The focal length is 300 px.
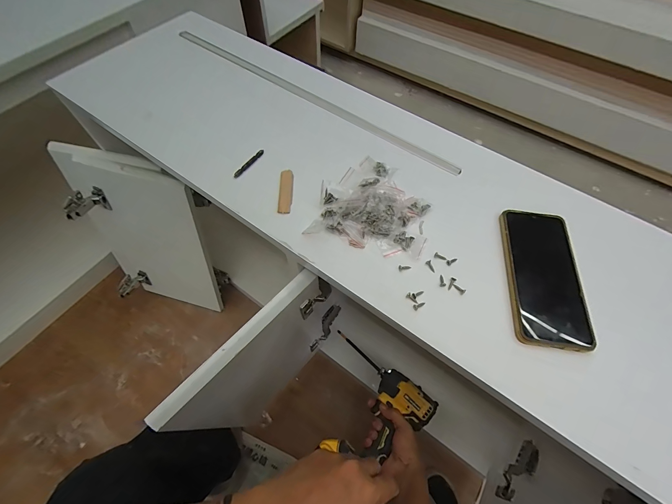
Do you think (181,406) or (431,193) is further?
(431,193)

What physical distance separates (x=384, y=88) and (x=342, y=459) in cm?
176.9

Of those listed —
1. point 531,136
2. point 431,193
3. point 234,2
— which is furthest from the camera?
point 531,136

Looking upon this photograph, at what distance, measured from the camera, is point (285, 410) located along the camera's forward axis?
2.656 ft

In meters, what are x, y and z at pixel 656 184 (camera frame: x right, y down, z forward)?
(1.363, -0.289, 1.290)

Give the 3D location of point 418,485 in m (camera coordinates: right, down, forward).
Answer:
(0.131, 0.368, 0.479)

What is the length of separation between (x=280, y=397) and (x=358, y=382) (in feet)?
0.714

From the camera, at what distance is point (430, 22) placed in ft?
4.658

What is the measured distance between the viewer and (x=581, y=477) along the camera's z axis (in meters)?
0.518

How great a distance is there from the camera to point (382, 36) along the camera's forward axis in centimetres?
153.5

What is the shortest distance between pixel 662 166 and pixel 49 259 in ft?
7.283

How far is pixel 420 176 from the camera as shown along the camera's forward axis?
17.27 inches

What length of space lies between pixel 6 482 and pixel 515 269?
1.170m

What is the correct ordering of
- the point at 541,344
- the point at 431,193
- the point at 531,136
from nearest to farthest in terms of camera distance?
the point at 541,344, the point at 431,193, the point at 531,136

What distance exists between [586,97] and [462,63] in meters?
0.558

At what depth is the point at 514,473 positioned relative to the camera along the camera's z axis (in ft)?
1.985

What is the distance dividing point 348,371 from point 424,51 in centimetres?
155.0

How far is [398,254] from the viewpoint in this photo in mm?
376

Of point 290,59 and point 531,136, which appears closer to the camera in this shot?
point 290,59

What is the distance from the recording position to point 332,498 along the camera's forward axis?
29.0 cm

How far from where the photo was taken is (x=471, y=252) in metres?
0.379

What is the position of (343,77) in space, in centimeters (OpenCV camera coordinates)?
(4.4, -98.0, 170.3)
